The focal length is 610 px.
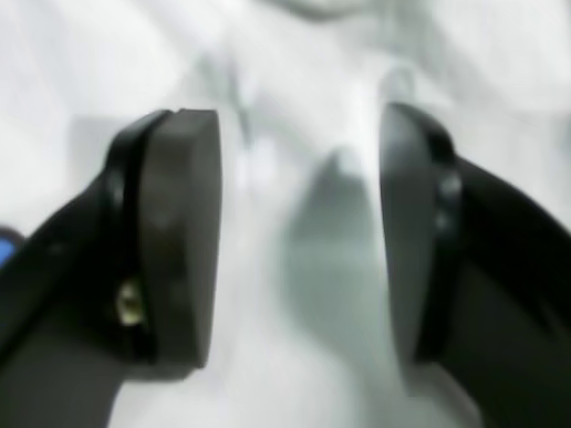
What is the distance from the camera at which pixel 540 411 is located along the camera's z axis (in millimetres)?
72

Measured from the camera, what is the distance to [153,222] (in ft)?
0.28

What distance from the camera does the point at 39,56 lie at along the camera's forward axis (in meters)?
0.13

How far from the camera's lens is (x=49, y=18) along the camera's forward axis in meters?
0.13

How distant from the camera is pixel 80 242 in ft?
0.26
